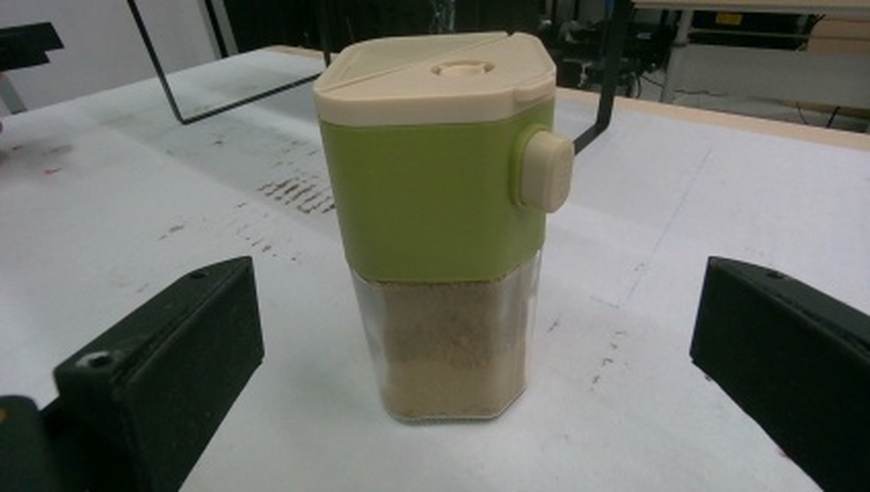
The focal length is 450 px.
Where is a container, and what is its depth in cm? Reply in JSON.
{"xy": [452, 160], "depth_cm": 10.4}
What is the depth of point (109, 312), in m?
0.232
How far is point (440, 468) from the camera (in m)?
0.156
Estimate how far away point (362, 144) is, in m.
0.103
